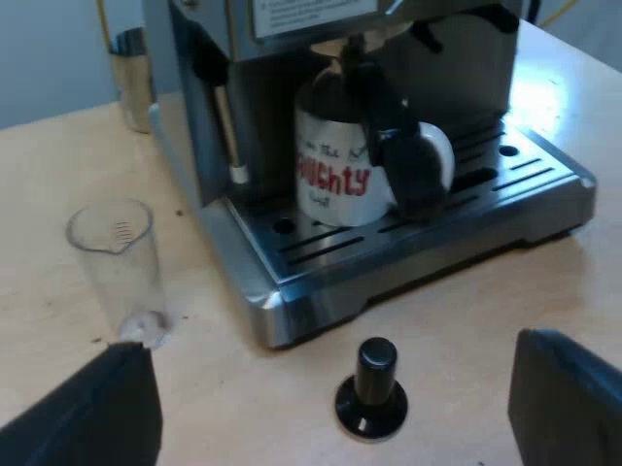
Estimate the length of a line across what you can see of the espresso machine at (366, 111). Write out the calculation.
Actual size ≈ 32.1 cm
Endpoints: (182, 187), (515, 50)
Size in pixels = √((515 - 182)² + (187 - 50)²) = 360 px
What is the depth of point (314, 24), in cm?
30.1
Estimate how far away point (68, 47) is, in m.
0.717
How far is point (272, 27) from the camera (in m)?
0.291
